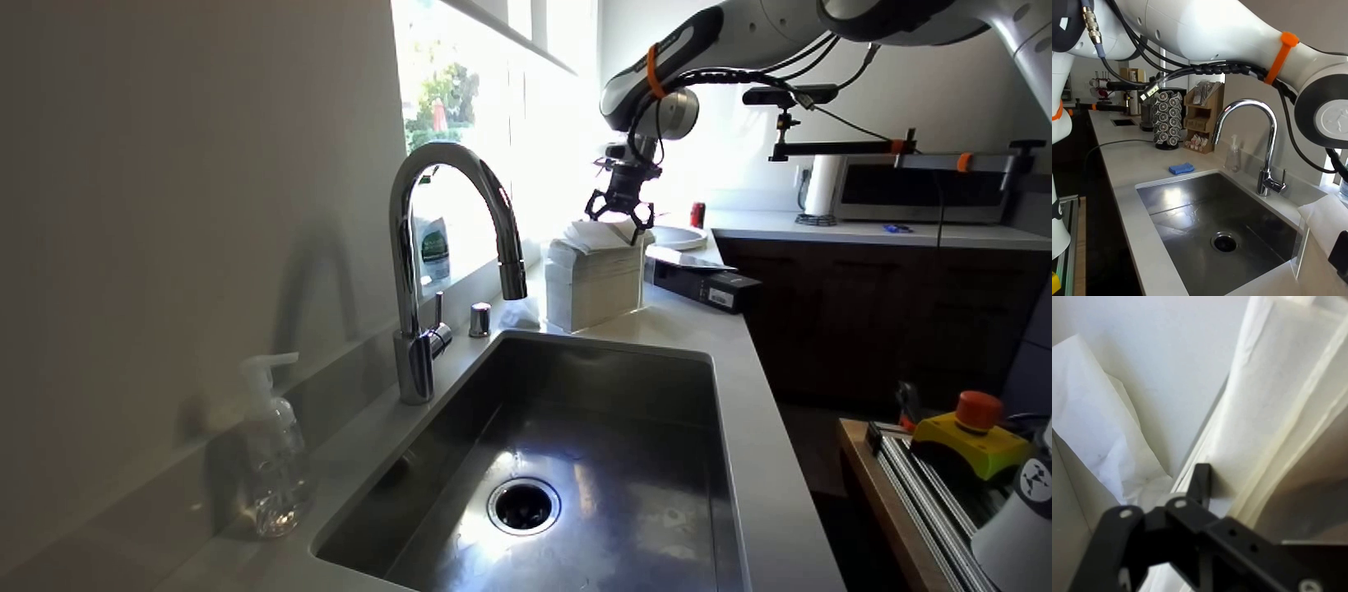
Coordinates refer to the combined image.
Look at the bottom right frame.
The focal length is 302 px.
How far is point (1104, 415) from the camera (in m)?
0.316
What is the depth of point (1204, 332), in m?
0.295
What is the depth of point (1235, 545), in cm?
8.6
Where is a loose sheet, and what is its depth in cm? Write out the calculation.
Pixel: (1092, 423)
Endpoints: (1071, 449), (1131, 402)
Span in pixels = sqrt((1131 - 1071)^2 + (449 - 402)^2) = 76 px
True span ≈ 8.4 cm
Depth = focal length * true span / span in pixels = 302 * 8.4 / 76 = 33.4 cm
